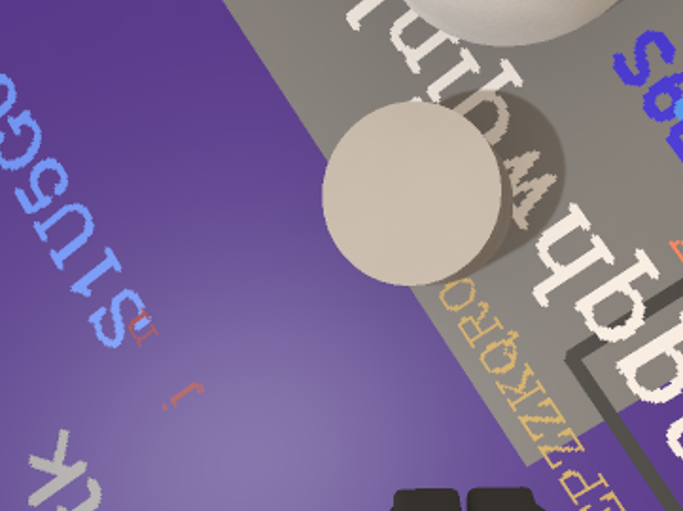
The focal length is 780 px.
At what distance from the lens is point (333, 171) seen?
0.633 feet

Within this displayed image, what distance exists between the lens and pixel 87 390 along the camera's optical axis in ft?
0.802

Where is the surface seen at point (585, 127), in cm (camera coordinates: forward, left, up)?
(19.8, -6.3, 3.3)

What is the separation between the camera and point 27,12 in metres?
0.256

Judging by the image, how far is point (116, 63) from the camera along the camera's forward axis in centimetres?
24.4

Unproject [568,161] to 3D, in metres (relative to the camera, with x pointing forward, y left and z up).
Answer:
(0.200, -0.059, 0.024)

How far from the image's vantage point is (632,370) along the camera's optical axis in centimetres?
19.3

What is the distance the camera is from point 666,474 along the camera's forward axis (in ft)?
0.620

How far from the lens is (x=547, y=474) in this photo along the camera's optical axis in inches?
7.81

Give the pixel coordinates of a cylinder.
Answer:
(417, 195)

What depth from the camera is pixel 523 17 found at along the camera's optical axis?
184 millimetres

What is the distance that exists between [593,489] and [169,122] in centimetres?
16.0
